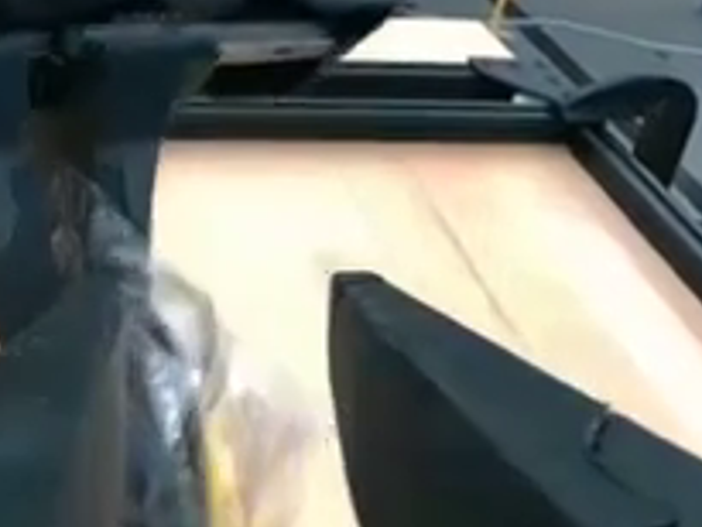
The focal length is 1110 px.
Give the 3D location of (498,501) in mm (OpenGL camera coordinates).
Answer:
(9, -15, -75)

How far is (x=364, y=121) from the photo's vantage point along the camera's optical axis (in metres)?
0.706

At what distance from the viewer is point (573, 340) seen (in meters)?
0.592

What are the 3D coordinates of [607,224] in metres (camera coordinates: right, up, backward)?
(0.143, 0.025, -0.691)

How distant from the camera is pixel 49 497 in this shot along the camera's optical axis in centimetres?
6.3

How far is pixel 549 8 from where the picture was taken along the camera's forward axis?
10.888 ft

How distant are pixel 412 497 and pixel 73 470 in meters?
0.029

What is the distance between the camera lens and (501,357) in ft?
0.297

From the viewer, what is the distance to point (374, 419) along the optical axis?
95mm

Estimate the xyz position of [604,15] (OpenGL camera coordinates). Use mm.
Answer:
(710, 725, -3362)

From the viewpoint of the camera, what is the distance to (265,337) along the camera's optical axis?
54.1 centimetres

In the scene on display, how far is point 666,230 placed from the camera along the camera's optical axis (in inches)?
26.61

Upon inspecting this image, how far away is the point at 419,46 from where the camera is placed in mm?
815
